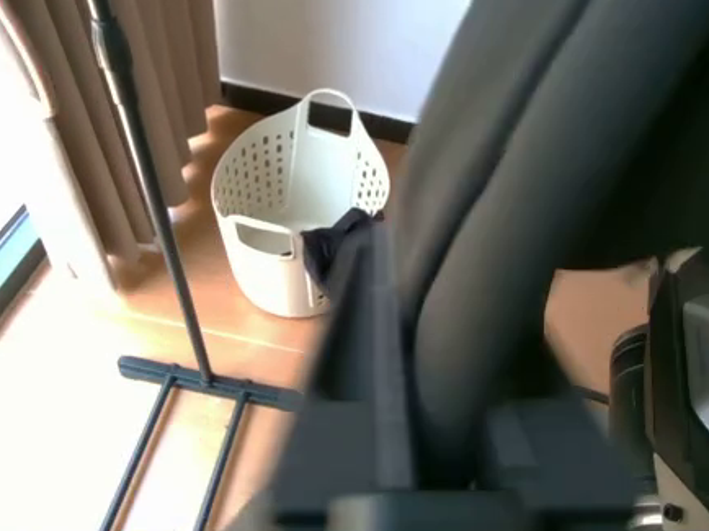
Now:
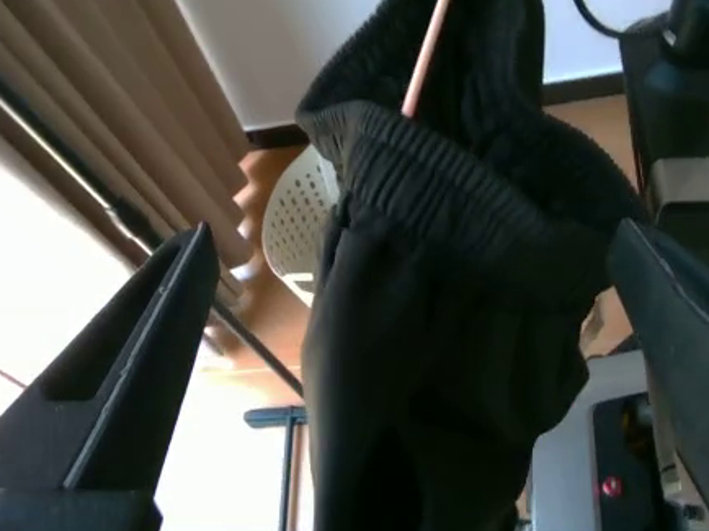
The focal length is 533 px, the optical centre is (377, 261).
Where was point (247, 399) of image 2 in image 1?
[128, 343]
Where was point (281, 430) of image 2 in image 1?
[156, 387]
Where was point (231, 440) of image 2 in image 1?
[93, 382]
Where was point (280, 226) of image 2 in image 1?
[233, 176]
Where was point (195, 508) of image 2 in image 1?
[22, 445]
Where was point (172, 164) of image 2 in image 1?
[147, 61]
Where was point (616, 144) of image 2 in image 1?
hidden
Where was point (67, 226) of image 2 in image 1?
[3, 74]
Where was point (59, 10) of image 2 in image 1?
out of view
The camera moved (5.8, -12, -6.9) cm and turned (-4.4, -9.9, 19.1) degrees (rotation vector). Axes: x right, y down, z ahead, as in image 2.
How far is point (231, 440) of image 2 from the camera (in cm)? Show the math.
In image 1: (93, 382)
Lens distortion: small
With the camera's turn undone = (93, 382) rotated by (4.4, 9.9, -19.1) degrees = (248, 398)
Disparity in y = 398 - 440 = -42 px
Pixels from centre = 398 - 261 = 137 px
Depth = (focal length * move down - pixels from centre * move ahead) / disparity = (533 * (-12) - 137 * (-6.9)) / (-42) = (-6396 - (-945.3)) / (-42) = -5450.7 / (-42) = 129.8 cm
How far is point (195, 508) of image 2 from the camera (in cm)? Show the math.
In image 1: (22, 445)
Lens distortion: small
With the camera's turn undone = (22, 445) rotated by (4.4, 9.9, -19.1) degrees = (211, 468)
Disparity in y = 468 - 508 = -40 px
Pixels from centre = 468 - 261 = 207 px
Depth = (focal length * move down - pixels from centre * move ahead) / disparity = (533 * (-12) - 207 * (-6.9)) / (-40) = (-6396 - (-1428.3)) / (-40) = -4967.7 / (-40) = 124.2 cm
